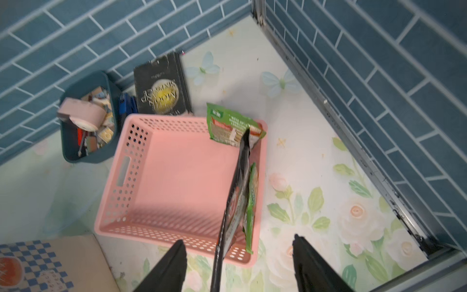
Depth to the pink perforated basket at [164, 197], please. 42.0 cm
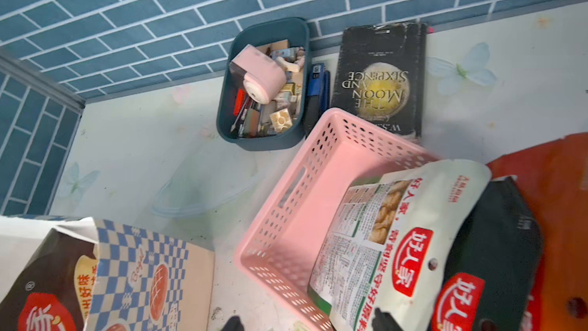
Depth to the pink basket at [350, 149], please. 45.7 cm
